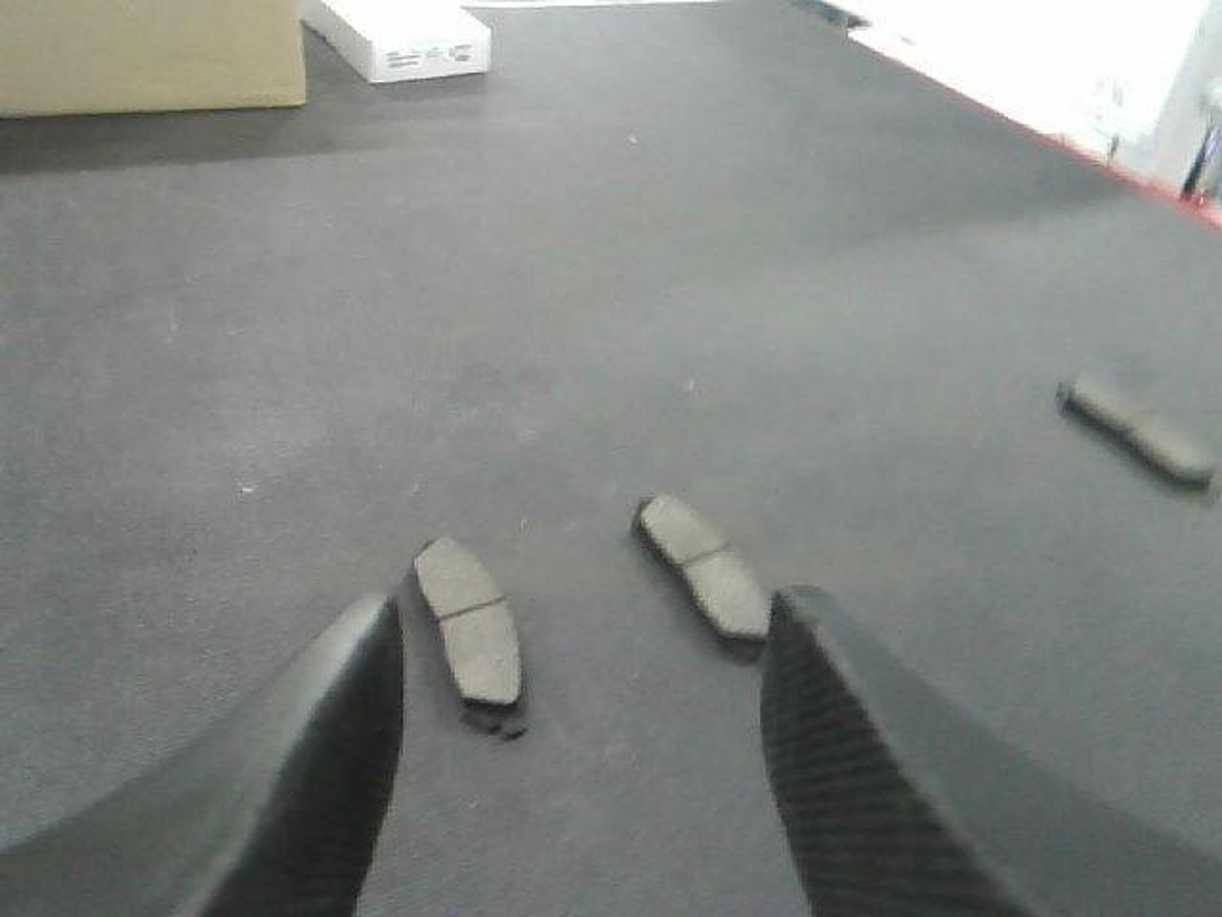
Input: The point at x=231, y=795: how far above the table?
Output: 0.271 m
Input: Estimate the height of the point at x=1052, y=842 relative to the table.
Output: 0.275 m
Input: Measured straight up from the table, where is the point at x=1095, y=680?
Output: 0.000 m
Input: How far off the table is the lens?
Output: 0.347 m
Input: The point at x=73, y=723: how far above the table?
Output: 0.000 m
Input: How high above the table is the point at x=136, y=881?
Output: 0.271 m
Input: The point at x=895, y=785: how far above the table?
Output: 0.271 m
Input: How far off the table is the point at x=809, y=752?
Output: 0.256 m
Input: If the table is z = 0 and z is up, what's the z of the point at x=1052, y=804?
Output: 0.274 m
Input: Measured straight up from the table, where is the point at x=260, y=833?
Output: 0.274 m
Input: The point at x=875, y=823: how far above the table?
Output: 0.265 m
